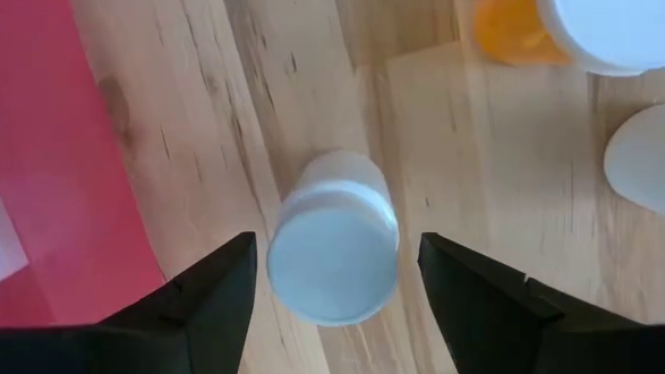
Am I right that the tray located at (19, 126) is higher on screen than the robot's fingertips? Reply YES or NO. YES.
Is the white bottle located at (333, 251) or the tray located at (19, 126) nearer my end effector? My pick is the white bottle.
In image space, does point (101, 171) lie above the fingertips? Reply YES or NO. YES.
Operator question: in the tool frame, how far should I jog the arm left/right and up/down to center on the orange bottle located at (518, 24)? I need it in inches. It's 2.3 in right and 2.5 in up in the gripper's frame.
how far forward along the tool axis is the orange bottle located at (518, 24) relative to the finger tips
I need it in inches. 1.4 in in the pointing direction.
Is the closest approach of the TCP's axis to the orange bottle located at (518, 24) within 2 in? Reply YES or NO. NO
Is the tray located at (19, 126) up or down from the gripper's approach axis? In gripper coordinates, pointing straight at the tray located at (19, 126) requires the gripper to move up.
